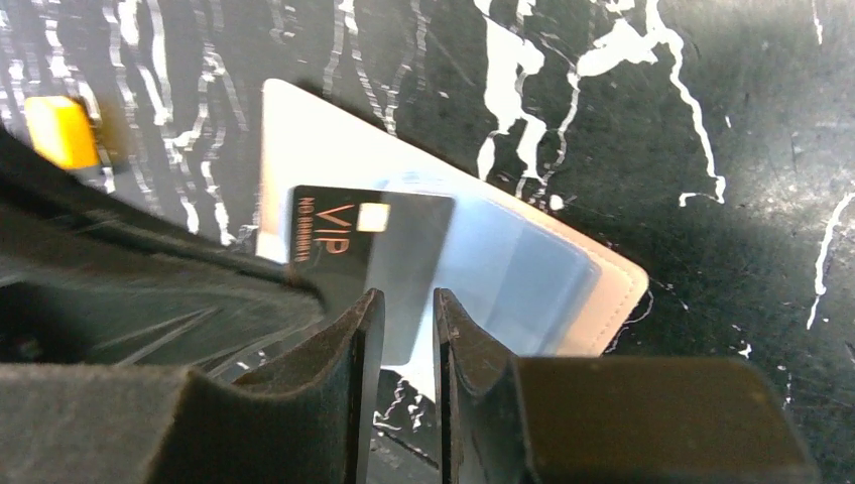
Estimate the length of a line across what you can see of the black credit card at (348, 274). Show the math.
Actual span ≈ 5.1 cm
Opposite edges: (292, 270), (432, 281)
Span in pixels = √((432 − 292)² + (281 − 270)²) = 140 px
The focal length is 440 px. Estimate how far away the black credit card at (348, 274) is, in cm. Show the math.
Depth = focal length × actual span / span in pixels = 440 × 5.1 / 140 = 16.0 cm
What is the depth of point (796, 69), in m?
0.095
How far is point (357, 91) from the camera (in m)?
0.163
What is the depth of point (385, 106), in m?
0.159
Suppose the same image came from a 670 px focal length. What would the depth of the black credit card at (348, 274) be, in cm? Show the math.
Depth = focal length × actual span / span in pixels = 670 × 5.1 / 140 = 24.4 cm
